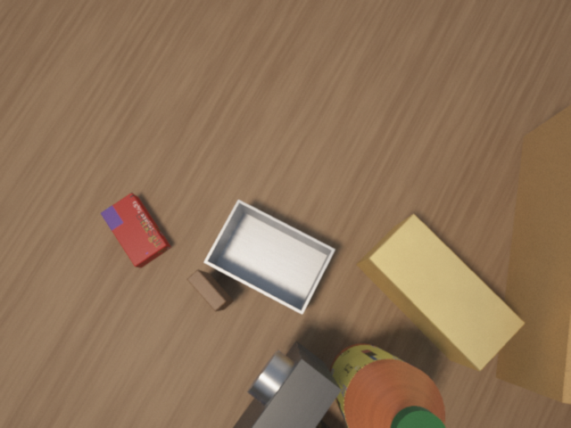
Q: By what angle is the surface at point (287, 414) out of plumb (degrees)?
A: 90°
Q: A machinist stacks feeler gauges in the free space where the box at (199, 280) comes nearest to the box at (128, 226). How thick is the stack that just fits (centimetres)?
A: 4.4 centimetres
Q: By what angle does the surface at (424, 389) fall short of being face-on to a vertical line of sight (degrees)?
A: 64°
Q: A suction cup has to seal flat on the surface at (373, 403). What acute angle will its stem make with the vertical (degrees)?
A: 64°
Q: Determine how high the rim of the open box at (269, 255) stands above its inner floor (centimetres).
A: 5.3 centimetres
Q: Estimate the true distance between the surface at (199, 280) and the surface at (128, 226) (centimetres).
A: 10.3 centimetres
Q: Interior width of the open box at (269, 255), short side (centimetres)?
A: 6.0 centimetres
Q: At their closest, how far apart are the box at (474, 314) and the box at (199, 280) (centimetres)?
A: 12.7 centimetres
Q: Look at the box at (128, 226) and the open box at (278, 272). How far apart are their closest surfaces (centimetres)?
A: 4.5 centimetres
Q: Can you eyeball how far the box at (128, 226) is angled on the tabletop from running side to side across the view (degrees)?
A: 55°
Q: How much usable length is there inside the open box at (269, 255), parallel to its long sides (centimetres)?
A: 9.5 centimetres
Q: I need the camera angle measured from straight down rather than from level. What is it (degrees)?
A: 10°
